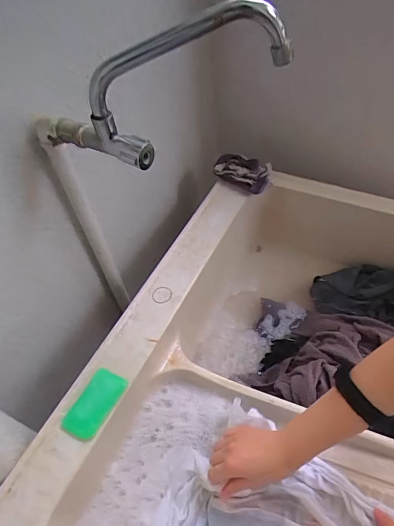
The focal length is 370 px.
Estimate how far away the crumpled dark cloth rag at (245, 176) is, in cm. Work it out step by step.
Edge pixels: (215, 162), (268, 183)
Actual span ≈ 12.1 cm
Apparent span = sqrt((268 - 215)^2 + (183 - 162)^2) = 57 px
Distance from the camera = focal length * actual span / apparent span = 370 * 12.1 / 57 = 78.5 cm
